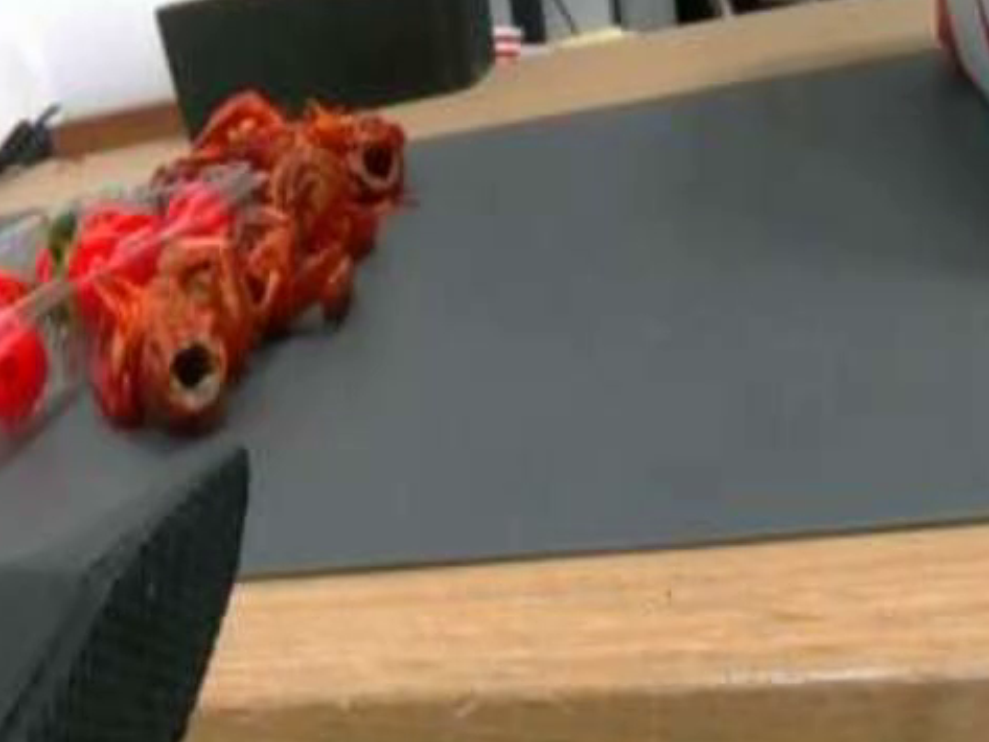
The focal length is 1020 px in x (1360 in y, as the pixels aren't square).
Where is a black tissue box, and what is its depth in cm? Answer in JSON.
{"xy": [394, 28], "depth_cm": 73.5}
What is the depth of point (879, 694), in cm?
16.5
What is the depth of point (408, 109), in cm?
73.8
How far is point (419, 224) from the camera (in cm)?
45.6
